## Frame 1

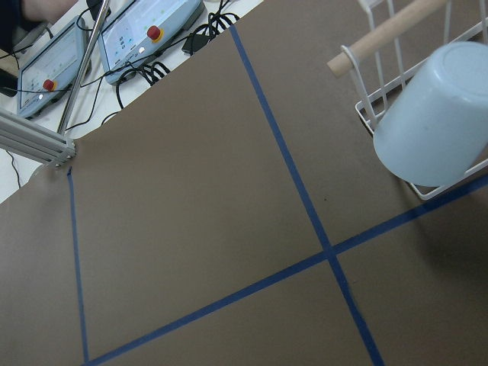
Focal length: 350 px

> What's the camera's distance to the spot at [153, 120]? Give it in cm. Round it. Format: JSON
{"estimate_cm": 60}
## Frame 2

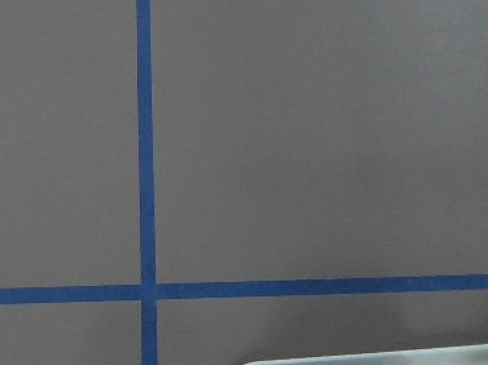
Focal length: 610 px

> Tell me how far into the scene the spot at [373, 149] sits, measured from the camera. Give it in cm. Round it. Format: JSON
{"estimate_cm": 44}
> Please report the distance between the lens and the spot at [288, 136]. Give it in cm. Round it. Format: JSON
{"estimate_cm": 43}
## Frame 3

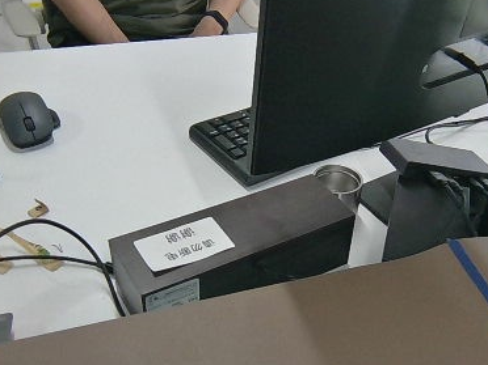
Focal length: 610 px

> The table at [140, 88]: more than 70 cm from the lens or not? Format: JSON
{"estimate": true}
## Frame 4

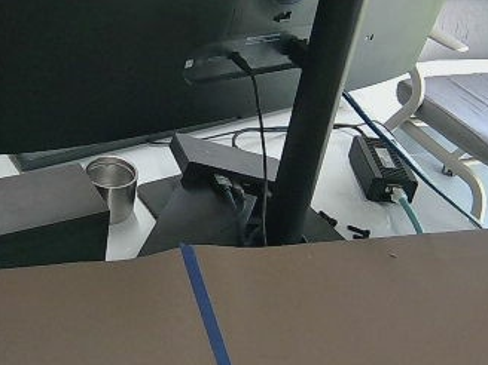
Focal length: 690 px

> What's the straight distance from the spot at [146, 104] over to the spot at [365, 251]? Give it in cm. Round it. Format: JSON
{"estimate_cm": 23}
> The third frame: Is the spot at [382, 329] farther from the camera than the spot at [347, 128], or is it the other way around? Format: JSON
{"estimate": "spot at [347, 128]"}
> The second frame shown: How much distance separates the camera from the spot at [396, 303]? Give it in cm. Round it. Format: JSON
{"estimate_cm": 41}
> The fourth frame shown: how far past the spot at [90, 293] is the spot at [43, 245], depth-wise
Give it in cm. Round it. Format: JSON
{"estimate_cm": 11}
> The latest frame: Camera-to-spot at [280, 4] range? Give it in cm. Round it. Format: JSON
{"estimate_cm": 61}
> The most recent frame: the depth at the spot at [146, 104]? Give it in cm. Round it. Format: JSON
{"estimate_cm": 60}
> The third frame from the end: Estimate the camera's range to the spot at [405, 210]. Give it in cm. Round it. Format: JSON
{"estimate_cm": 43}
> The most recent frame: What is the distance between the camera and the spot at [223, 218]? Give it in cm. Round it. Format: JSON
{"estimate_cm": 69}
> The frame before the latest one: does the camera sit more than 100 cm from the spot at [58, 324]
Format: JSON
{"estimate": false}
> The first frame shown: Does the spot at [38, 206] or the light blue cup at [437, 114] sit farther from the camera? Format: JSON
{"estimate": "spot at [38, 206]"}
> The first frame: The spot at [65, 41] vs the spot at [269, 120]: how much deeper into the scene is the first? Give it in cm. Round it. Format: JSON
{"estimate_cm": 54}
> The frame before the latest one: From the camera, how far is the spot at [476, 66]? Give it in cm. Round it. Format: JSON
{"estimate_cm": 57}
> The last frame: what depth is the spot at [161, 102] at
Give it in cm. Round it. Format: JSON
{"estimate_cm": 61}
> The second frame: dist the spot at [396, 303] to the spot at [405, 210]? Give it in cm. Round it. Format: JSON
{"estimate_cm": 6}
